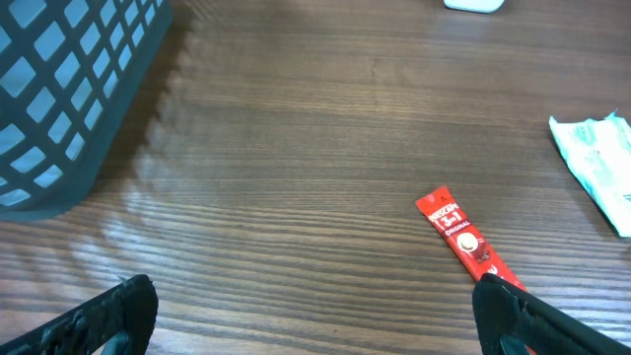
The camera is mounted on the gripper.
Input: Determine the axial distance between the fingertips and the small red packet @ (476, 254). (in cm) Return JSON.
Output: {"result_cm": 13.8}
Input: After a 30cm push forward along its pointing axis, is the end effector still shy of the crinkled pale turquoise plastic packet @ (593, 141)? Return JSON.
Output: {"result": false}
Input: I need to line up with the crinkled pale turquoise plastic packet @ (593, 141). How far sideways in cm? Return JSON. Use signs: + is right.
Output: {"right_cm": 28.7}
